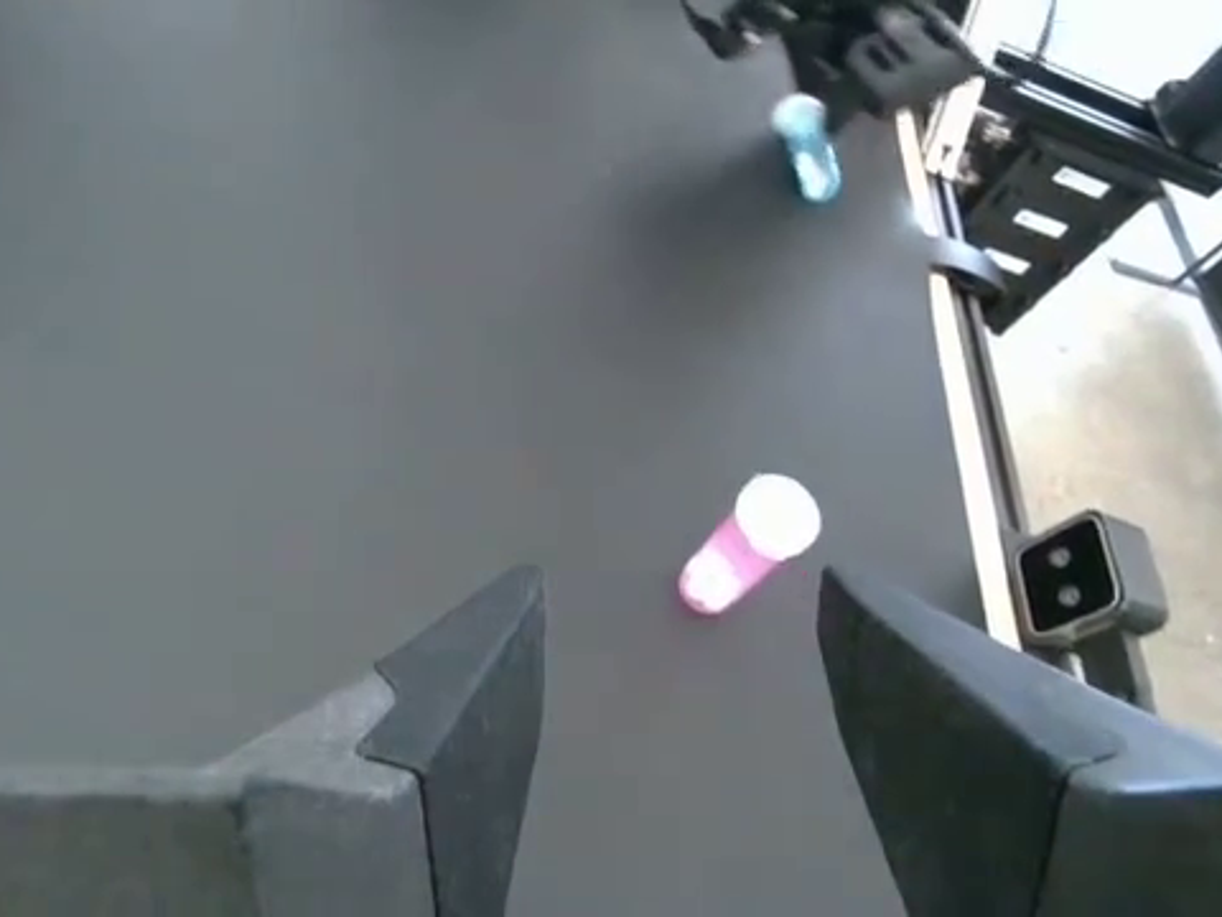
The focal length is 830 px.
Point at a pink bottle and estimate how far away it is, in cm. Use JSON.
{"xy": [765, 533], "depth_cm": 26.3}
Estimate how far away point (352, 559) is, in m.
0.273
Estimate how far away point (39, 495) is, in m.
0.252
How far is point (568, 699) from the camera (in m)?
0.272
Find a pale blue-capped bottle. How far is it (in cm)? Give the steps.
Position in the image: (798, 115)
Opposite edges: (794, 94), (818, 201)
Apparent size = √((818 - 794)² + (201 - 94)²) = 110 px
Actual size ≈ 6.0 cm
Distance = focal length · actual size / apparent size = 830 · 6.0 / 110 = 45.3 cm
